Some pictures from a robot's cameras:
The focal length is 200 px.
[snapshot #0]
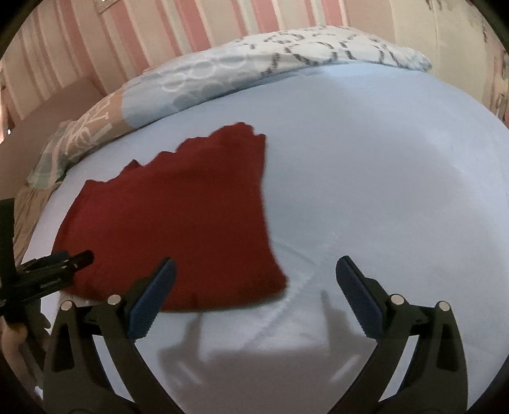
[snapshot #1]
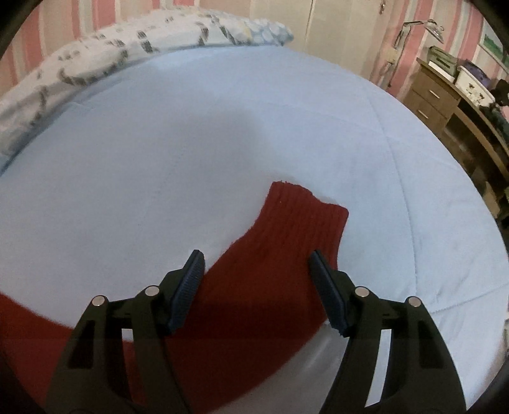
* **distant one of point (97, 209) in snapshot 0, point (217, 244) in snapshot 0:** point (97, 209) in snapshot 0
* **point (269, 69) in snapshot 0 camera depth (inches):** 19.1
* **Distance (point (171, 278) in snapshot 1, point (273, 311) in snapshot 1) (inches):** 2.4
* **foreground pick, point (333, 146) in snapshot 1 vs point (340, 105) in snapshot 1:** point (333, 146) in snapshot 1
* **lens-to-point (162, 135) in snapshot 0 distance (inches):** 17.9
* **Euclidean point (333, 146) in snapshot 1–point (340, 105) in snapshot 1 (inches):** 4.8
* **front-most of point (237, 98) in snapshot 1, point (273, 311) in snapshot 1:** point (273, 311) in snapshot 1
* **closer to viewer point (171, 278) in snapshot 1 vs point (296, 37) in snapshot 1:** point (171, 278) in snapshot 1
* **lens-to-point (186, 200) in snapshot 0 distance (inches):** 8.8
